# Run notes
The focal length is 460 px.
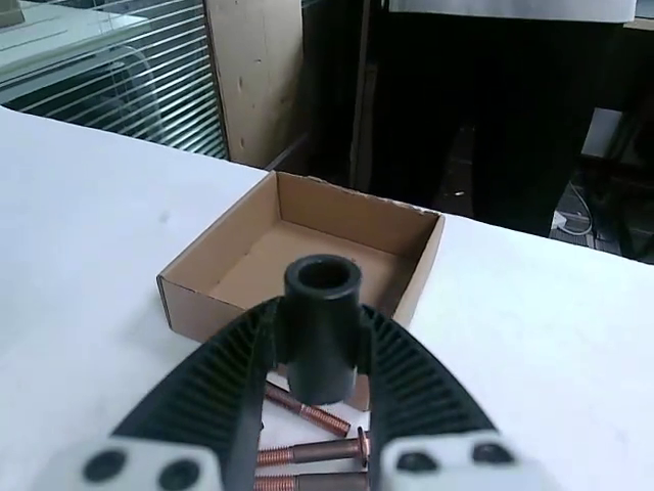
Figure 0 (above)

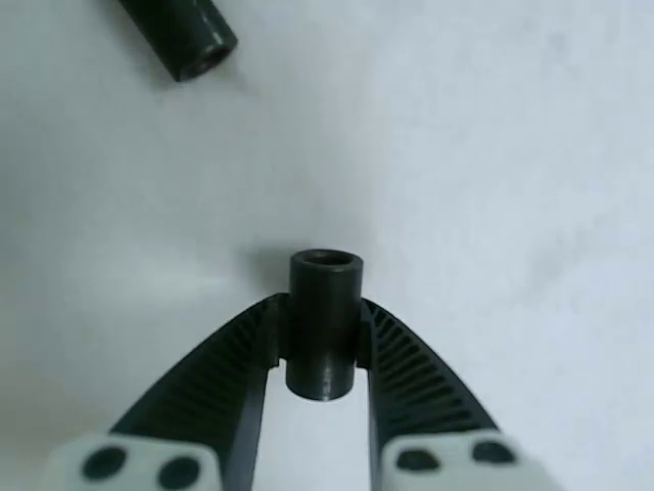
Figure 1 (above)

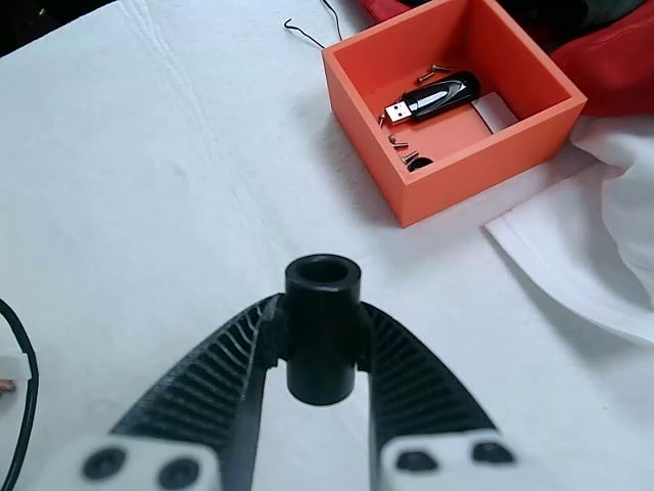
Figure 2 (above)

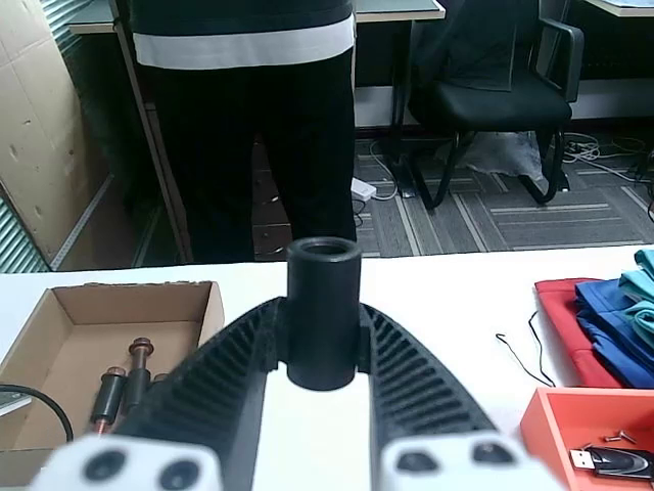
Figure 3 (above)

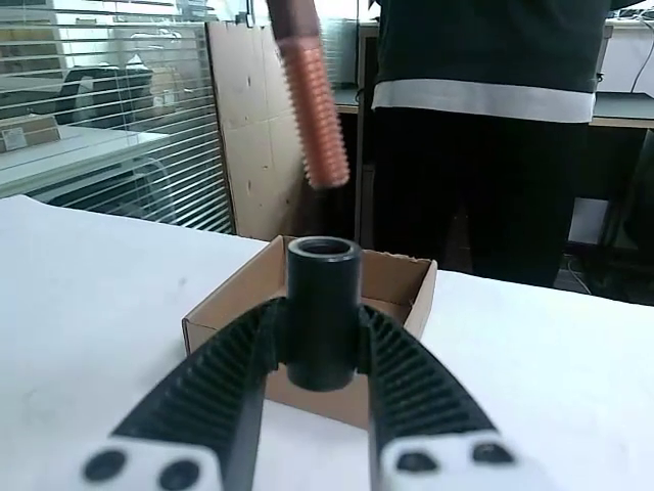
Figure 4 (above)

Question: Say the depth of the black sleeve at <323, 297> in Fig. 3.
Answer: Around 131 millimetres.

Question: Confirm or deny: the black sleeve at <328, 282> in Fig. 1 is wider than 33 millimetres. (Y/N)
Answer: N

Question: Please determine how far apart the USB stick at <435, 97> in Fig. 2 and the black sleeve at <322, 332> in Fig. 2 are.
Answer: Around 204 millimetres.

